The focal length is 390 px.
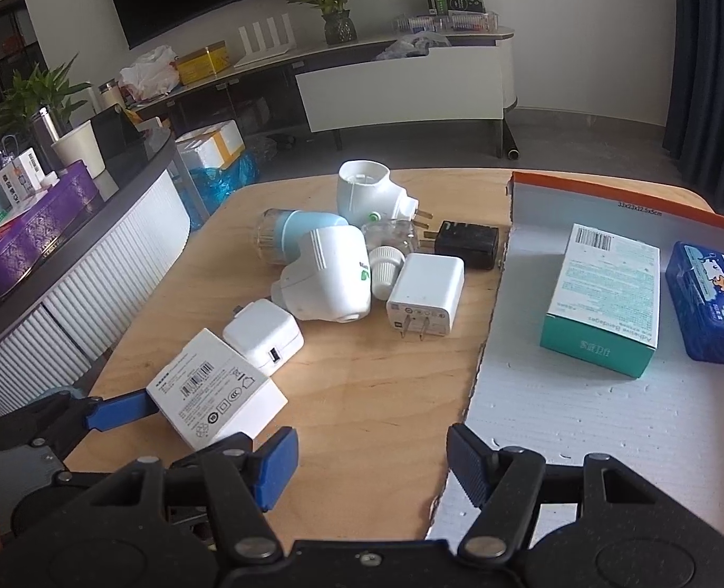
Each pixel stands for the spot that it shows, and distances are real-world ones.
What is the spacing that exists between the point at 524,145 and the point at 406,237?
1215 millimetres

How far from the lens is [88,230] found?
0.424m

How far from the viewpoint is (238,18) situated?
1.248m

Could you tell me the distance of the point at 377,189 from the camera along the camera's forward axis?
300mm

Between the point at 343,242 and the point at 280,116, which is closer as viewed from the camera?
the point at 343,242

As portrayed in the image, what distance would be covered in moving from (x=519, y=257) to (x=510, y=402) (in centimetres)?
12.5

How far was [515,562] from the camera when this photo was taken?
0.047 m

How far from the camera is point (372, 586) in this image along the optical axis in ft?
0.144

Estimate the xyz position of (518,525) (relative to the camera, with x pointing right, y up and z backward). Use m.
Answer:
(0.028, -0.040, -0.057)

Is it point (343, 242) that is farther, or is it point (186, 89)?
point (186, 89)

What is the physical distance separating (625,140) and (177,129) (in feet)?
5.742

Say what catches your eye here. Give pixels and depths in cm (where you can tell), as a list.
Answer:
- blue box (714, 302)
- teal box (606, 297): 19.6 cm
- orange-edged tray (632, 444): 15.9 cm

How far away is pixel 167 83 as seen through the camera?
49.46 inches

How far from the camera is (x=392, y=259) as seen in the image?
0.875 feet

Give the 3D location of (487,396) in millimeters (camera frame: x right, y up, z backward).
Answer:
(69, -55, -202)

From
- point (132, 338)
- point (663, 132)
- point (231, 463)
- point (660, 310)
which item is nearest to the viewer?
point (231, 463)

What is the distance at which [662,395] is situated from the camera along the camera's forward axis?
173mm

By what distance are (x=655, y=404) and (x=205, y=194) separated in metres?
1.277
